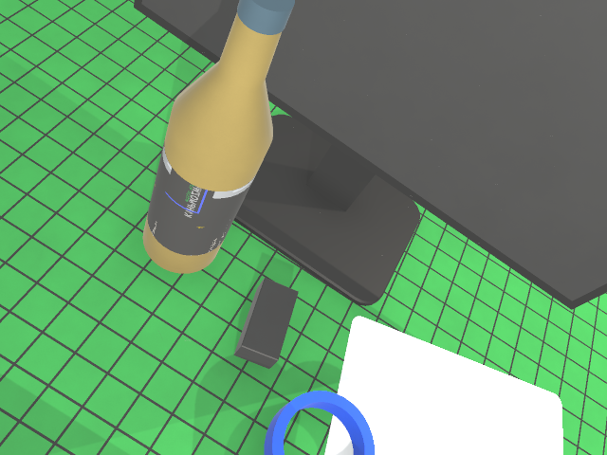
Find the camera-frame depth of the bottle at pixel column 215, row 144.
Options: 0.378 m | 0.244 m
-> 0.378 m
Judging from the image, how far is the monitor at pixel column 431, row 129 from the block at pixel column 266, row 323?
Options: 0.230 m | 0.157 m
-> 0.230 m
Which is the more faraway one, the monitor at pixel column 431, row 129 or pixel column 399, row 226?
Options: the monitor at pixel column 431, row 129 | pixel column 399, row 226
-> pixel column 399, row 226
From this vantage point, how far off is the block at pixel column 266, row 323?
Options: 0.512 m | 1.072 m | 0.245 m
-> 0.512 m
